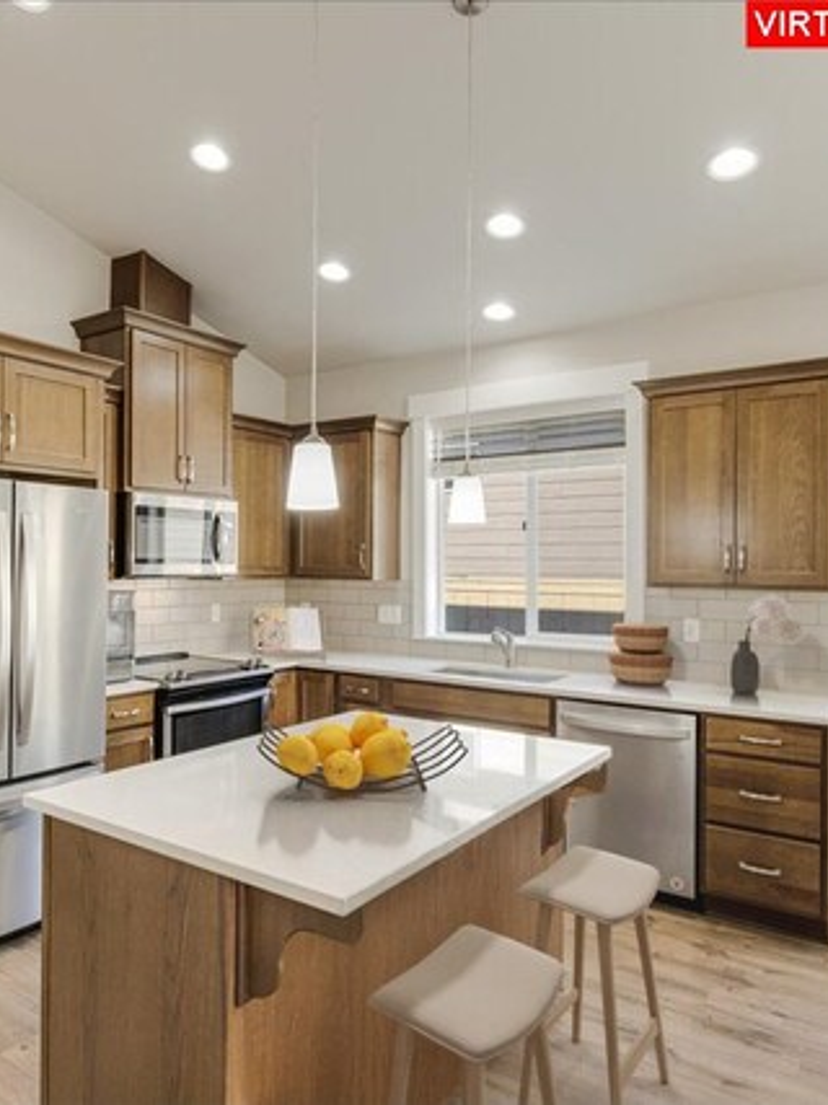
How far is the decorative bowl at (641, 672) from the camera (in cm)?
389.3
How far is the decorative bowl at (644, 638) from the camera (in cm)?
392.8
